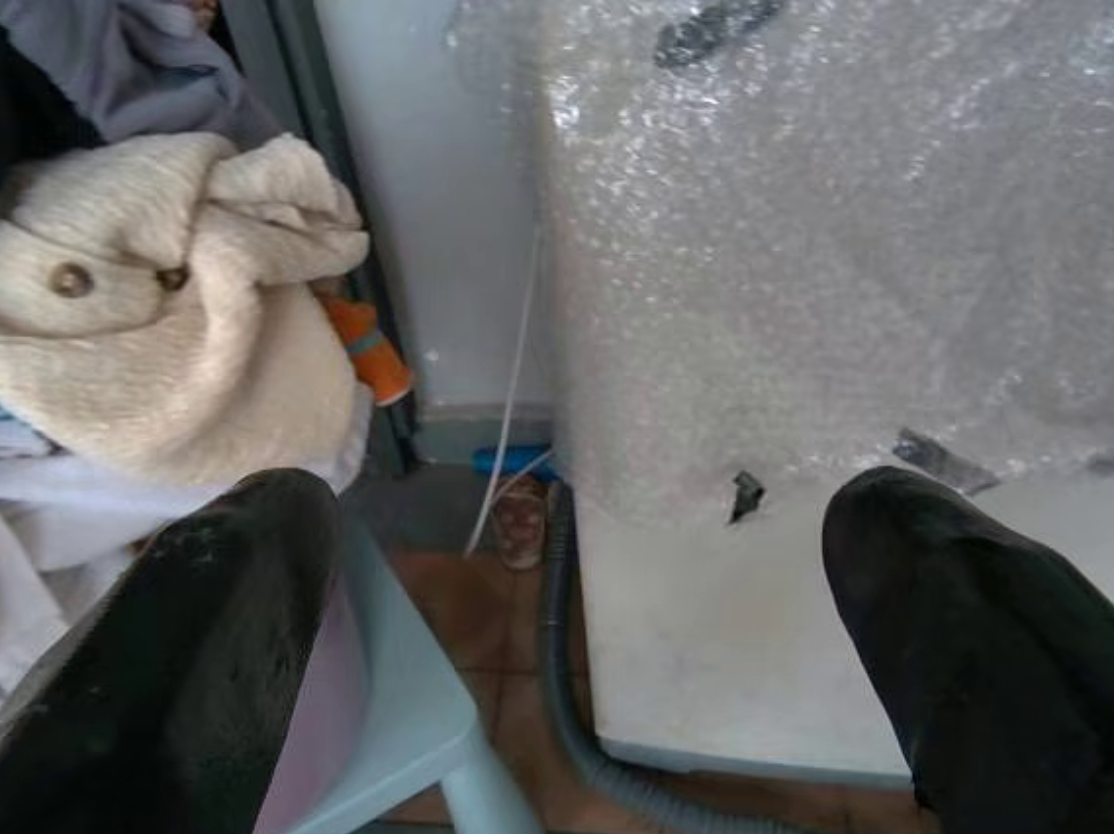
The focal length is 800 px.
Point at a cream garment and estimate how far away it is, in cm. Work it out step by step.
Location: (134, 308)
Opposite edges: (137, 139), (137, 476)
Apparent size = 476 - 139 = 337 px
Physical size ≈ 12.7 cm
Depth = focal length × physical size / apparent size = 800 × 12.7 / 337 = 30.1 cm
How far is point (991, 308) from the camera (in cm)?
35.1
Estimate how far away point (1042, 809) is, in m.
0.064
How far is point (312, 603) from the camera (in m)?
0.094
